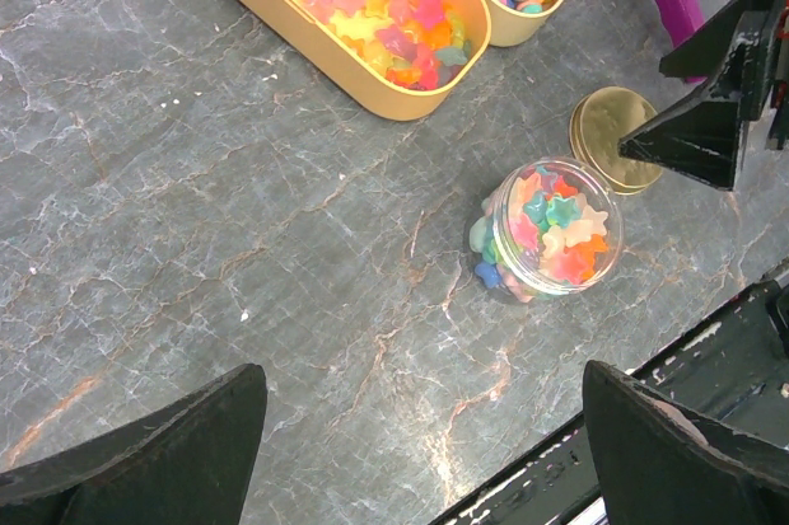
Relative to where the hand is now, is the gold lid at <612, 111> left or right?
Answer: Pretty sure it's right.
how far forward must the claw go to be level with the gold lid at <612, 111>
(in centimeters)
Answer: About 29.8 cm.
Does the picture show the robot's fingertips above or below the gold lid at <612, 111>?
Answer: In the picture, the robot's fingertips are below the gold lid at <612, 111>.
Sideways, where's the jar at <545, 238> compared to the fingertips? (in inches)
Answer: For the jar at <545, 238>: 2.9 in to the right.
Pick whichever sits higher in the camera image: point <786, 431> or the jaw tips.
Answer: In the camera image, the jaw tips appear higher than point <786, 431>.
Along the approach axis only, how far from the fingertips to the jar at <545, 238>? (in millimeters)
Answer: Approx. 161 mm.
